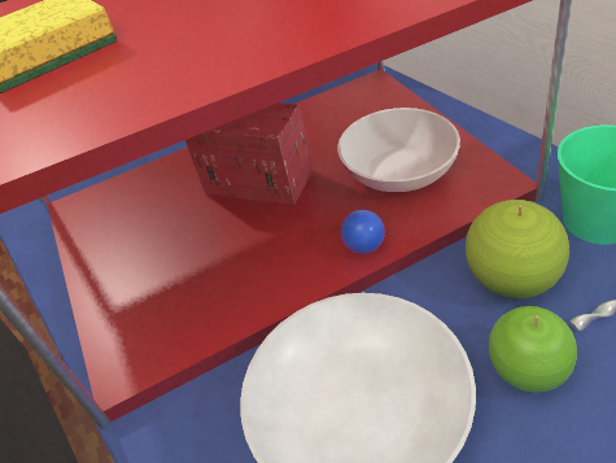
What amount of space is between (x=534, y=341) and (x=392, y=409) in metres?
0.116

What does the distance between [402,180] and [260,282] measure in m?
0.161

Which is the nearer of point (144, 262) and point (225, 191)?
point (144, 262)

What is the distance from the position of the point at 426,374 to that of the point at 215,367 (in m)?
0.174

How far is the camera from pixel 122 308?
1.761 feet

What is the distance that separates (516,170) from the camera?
0.578 m

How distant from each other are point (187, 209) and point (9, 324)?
1294 millimetres

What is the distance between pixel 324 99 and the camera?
2.395 ft

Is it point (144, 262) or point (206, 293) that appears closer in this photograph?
point (206, 293)

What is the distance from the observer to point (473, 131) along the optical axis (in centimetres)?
66.2

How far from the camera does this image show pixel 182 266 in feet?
1.842

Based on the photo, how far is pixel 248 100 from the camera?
0.357m

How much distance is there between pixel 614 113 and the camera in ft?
3.011

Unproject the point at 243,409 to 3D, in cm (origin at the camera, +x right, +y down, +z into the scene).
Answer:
(-4.6, 12.7, 42.5)

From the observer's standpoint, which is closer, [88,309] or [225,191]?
[88,309]

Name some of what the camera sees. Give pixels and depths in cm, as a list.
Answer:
- bowl (358, 401): 44.6 cm
- sponge (36, 39): 39.5 cm
- cup (610, 167): 53.2 cm

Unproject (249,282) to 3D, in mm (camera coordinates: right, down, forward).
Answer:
(-53, 46, 533)

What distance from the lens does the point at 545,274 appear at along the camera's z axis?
44.5 cm
